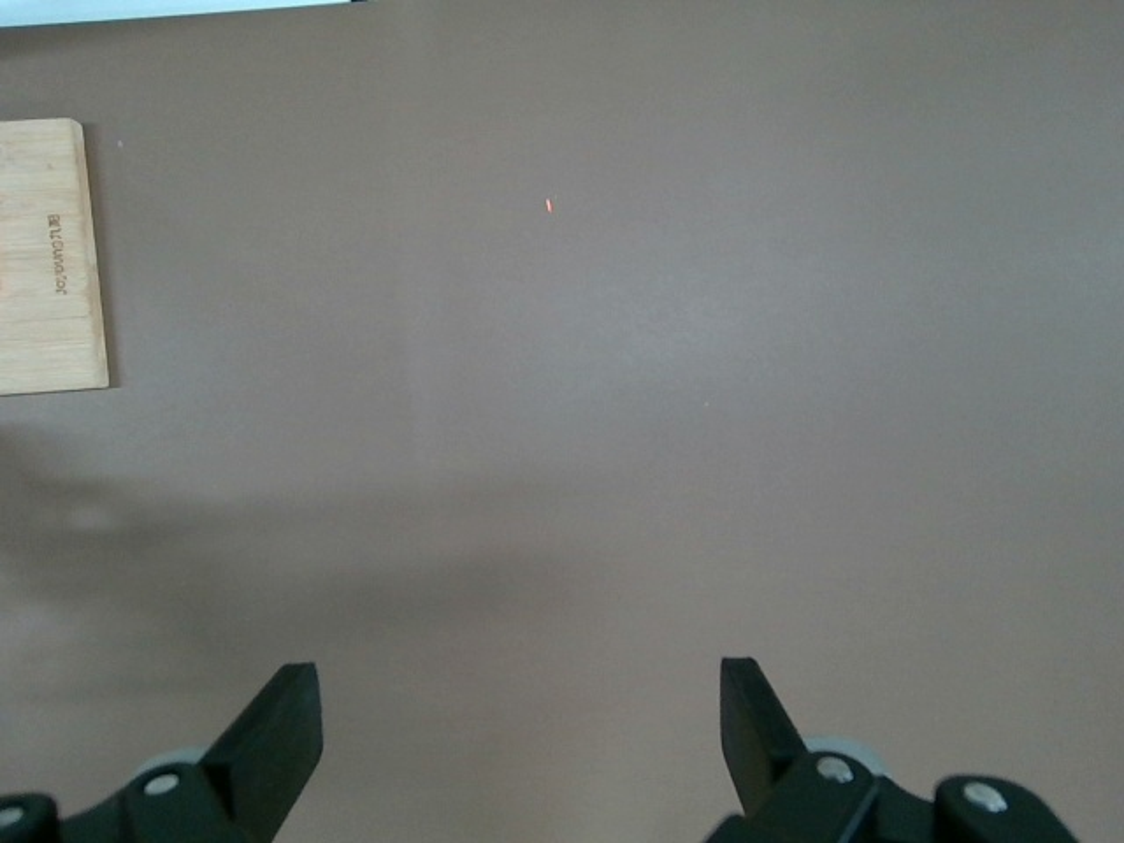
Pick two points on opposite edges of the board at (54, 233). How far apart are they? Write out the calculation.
Actual span ≈ 23.6 cm
Opposite edges: (54, 120), (54, 390)
Span in pixels = 390 - 120 = 270 px
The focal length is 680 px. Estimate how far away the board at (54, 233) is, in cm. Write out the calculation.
Depth = focal length × actual span / span in pixels = 680 × 23.6 / 270 = 59.4 cm
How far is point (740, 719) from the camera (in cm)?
13.4
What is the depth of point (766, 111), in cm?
60.7
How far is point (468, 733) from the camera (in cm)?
64.1
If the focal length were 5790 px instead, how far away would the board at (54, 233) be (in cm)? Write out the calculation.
Depth = focal length × actual span / span in pixels = 5790 × 23.6 / 270 = 506.1 cm
